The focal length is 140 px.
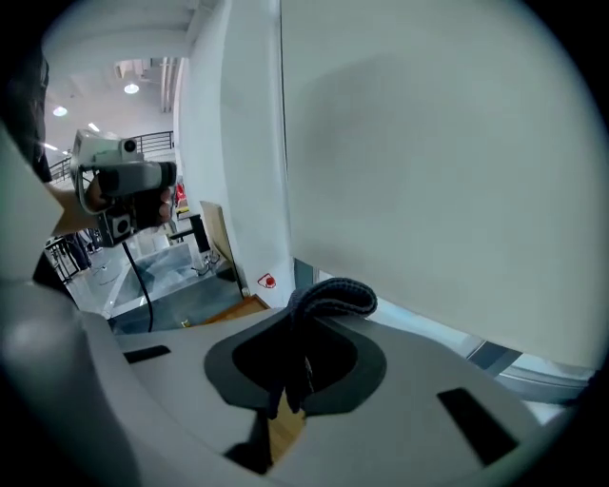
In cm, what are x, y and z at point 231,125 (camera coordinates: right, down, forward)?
(-21.4, -35.3, 34.9)

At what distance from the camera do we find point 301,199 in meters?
0.496

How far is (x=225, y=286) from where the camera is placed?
468mm

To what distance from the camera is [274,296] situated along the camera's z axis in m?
0.662

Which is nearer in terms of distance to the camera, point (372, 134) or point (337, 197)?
point (372, 134)

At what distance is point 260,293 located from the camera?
23.42 inches

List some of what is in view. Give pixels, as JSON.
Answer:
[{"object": "cloth", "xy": [333, 297]}]

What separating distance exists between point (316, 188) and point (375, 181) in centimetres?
18.7

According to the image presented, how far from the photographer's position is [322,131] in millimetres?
355

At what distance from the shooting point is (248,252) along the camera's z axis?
51.5 centimetres

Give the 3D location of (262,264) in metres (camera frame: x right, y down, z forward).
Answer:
(-0.159, 0.108, 0.571)

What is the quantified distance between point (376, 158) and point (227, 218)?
1.564 ft

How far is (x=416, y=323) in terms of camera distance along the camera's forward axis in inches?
19.28

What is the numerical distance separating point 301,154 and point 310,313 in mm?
479

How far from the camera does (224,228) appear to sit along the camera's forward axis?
516 mm

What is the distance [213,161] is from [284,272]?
1.818 ft

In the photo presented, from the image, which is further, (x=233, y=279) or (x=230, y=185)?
(x=233, y=279)

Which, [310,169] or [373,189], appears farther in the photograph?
[310,169]
